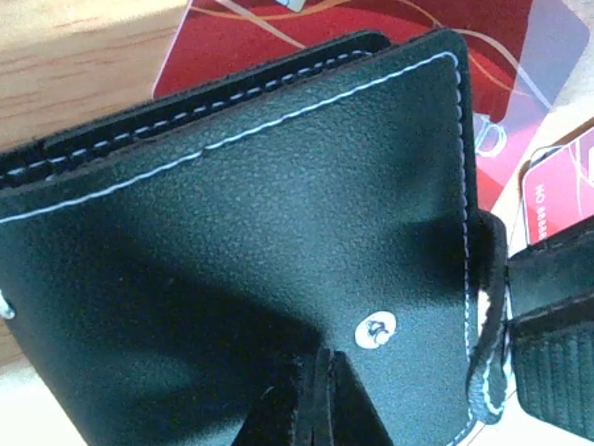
Between the point at (277, 8) and the point at (552, 49), which is nearer the lens?
point at (277, 8)

what depth is the point at (131, 404) at
In meters, please. Roughly is fine. Leave out the unit.
0.08

Okay, the point at (458, 261) versus the point at (115, 403): which one's closer to the camera?
point at (115, 403)

